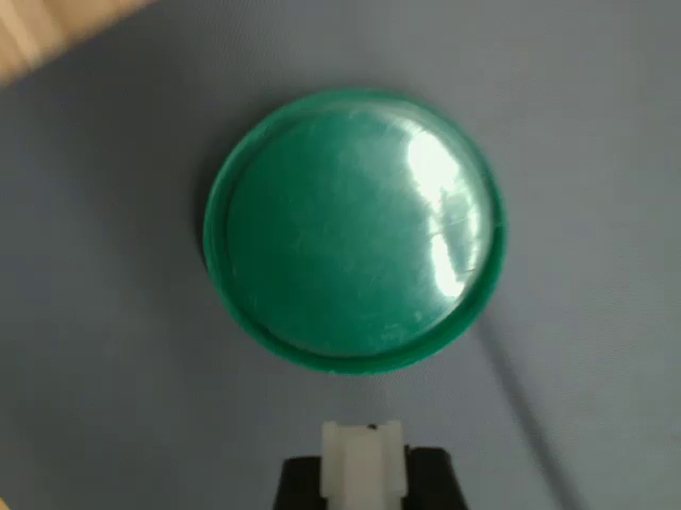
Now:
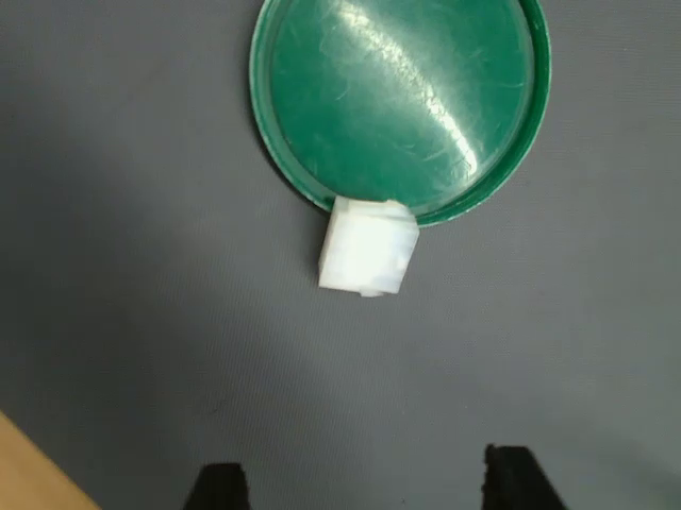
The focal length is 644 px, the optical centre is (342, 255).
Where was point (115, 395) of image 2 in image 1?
[48, 450]
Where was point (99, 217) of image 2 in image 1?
[56, 304]
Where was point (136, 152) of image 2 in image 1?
[98, 256]
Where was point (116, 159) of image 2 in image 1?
[78, 259]
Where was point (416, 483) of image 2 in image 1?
out of view
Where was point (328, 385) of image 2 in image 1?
[237, 485]
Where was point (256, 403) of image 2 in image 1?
[170, 485]
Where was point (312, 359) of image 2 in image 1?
[227, 461]
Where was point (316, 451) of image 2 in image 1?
out of view
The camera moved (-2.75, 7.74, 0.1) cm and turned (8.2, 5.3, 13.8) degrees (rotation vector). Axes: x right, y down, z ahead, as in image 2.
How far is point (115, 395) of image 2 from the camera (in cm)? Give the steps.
Same point in image 1: (48, 450)
Lens distortion: small
With the camera's turn undone = (48, 450) rotated by (-8.2, -5.3, -13.8) degrees = (25, 649)
Shift in y = 649 − 395 = 254 px
Pixels from centre = 649 − 255 = 394 px
Depth = (focal length × move down − pixels from centre × move ahead) / shift = (644 × 7.74 − 394 × 0.1) / 254 = (4984.56 − 39.4) / 254 = 4945.16 / 254 = 19.5 cm
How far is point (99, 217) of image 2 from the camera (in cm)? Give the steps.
Same point in image 1: (56, 304)
Lens distortion: small
With the camera's turn undone = (56, 304) rotated by (-8.2, -5.3, -13.8) degrees = (5, 483)
Shift in y = 483 − 217 = 266 px
Pixels from centre = 483 − 255 = 228 px
Depth = (focal length × move down − pixels from centre × move ahead) / shift = (644 × 7.74 − 228 × 0.1) / 266 = (4984.56 − 22.8) / 266 = 4961.76 / 266 = 18.7 cm
